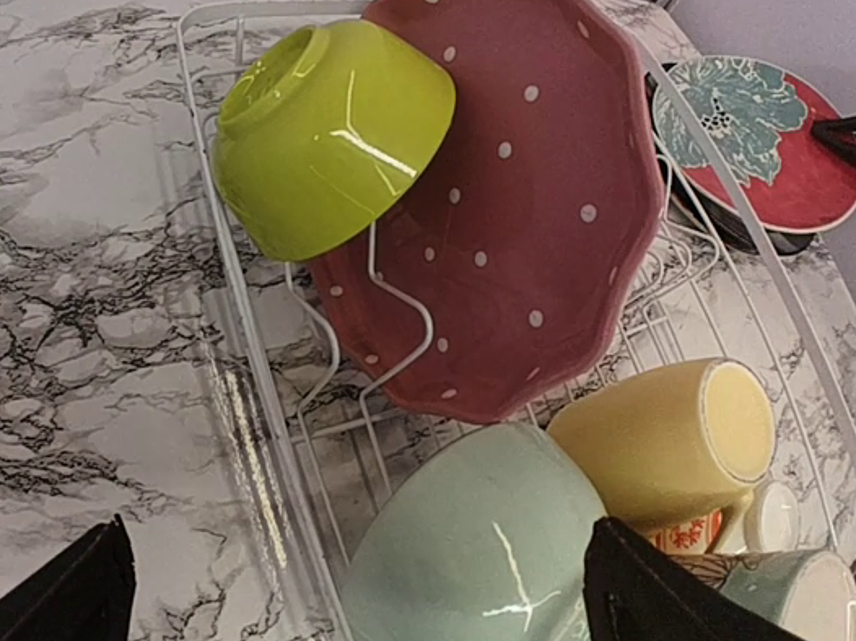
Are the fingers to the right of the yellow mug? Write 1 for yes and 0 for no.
0

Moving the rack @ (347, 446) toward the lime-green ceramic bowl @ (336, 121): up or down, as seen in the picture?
Up.

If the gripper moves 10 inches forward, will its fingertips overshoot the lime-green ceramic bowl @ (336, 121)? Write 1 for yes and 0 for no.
1

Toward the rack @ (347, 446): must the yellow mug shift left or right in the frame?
Left.

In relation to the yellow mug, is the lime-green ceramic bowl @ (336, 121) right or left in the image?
Left.

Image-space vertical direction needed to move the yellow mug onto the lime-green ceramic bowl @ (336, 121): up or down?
Up.

